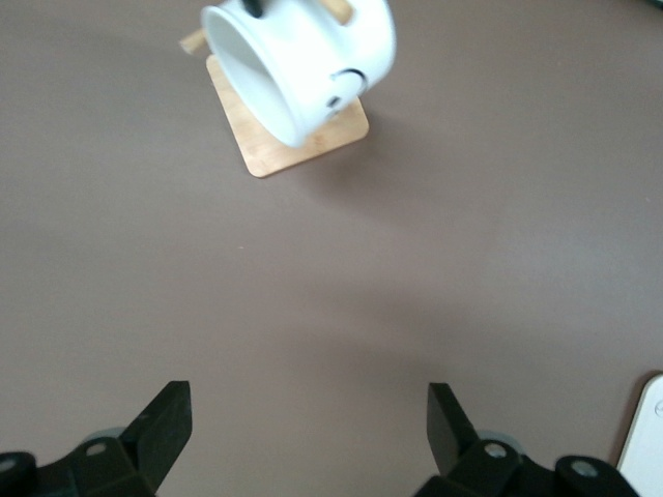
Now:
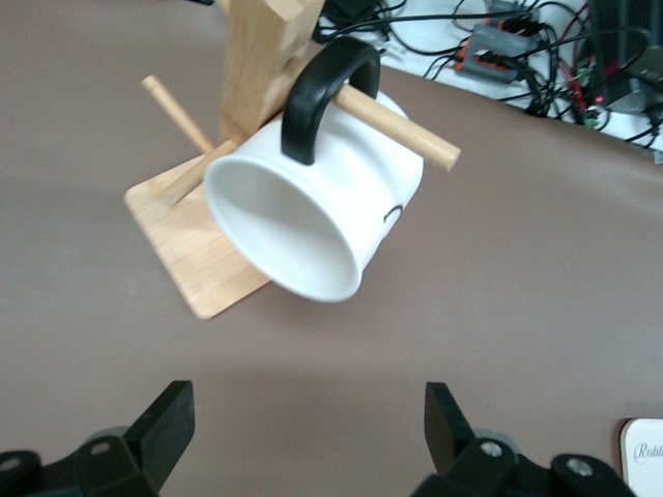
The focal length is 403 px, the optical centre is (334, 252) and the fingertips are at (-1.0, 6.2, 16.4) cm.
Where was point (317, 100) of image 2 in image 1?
out of view
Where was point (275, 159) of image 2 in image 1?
[235, 12]
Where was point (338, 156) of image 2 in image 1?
[286, 10]
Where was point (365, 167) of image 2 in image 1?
[309, 22]
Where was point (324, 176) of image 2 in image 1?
[272, 31]
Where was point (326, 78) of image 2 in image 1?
out of view
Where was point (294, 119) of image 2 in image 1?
out of view
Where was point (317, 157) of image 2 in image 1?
[268, 9]
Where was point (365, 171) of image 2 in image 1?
[309, 27]
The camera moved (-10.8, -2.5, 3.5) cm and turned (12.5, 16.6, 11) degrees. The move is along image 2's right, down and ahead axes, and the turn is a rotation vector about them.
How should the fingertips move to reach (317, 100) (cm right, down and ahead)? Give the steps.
In image 1: out of view, so can't triangulate
Depth by eye ~ 15.5 cm
Right of the camera = (x - centre x) * depth / focal length = (317 - 334) * 15.5 / 403 = -0.7 cm
Down from the camera = (y - centre y) * depth / focal length = (100 - 252) * 15.5 / 403 = -5.8 cm
From the fingertips = (right, down, depth) - fingertips = (-0.7, -5.8, 15.5) - (-1.0, 6.2, 16.4) = (0.3, -12.0, -0.9) cm
Would the fingertips close on that exact spot? no
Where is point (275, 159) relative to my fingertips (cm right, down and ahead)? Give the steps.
In image 1: (235, 12)
Lens distortion: small
With the camera's turn undone = (235, 12) rotated by (-12.5, -16.6, -11) degrees = (76, 130)
Shift in x = 76 - 275 = -199 px
Pixels from centre = 76 - 334 = -258 px
Depth = (focal length * move right - pixels from centre * move ahead) / shift = (403 * (-10.8) - (-258) * 3.5) / (-199) = (-4352.4 - (-903)) / (-199) = -3449.4 / (-199) = 17.3 cm
Right of the camera = (x - centre x) * depth / focal length = (275 - 334) * 17.3 / 403 = -2.5 cm
Down from the camera = (y - centre y) * depth / focal length = (159 - 252) * 17.3 / 403 = -4.0 cm
From the fingertips = (right, down, depth) - fingertips = (-2.5, -4.0, 17.3) - (-1.0, 6.2, 16.4) = (-1.5, -10.2, 0.9) cm
Would the fingertips close on that exact spot? no
